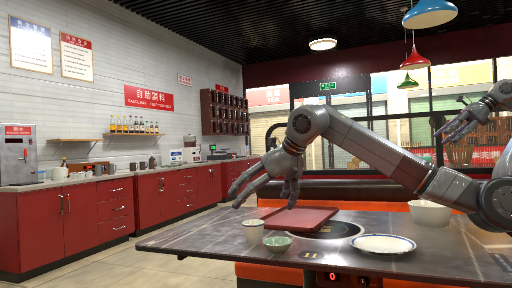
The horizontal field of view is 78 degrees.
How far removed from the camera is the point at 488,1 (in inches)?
194.05

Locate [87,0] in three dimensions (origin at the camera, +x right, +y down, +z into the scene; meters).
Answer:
(-2.112, -1.799, 3.964)

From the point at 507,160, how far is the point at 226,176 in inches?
211.07

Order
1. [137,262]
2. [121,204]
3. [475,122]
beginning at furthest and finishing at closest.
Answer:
[121,204] → [137,262] → [475,122]

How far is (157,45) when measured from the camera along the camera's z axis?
513.9 centimetres

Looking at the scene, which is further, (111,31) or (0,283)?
(111,31)

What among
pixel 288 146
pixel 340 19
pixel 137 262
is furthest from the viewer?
pixel 340 19

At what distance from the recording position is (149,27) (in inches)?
196.23

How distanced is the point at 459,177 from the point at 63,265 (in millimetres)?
3403

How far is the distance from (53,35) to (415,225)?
13.183 feet

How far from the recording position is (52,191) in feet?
9.296

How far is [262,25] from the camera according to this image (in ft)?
17.790

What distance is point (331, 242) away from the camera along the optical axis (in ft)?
3.110

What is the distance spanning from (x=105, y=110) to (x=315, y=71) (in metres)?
4.803

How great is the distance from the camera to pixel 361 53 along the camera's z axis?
6.942 m

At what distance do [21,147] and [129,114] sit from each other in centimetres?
171.7

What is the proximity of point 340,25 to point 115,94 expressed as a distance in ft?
12.864

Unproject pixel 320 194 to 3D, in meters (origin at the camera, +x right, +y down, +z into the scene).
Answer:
(0.365, 0.286, 1.788)

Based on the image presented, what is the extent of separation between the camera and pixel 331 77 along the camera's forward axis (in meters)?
7.203

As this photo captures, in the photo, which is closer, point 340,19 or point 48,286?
point 48,286

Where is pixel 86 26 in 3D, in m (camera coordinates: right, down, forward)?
(-2.108, -1.462, 3.933)

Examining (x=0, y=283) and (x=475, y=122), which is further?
(x=0, y=283)

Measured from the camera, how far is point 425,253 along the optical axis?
0.821 metres
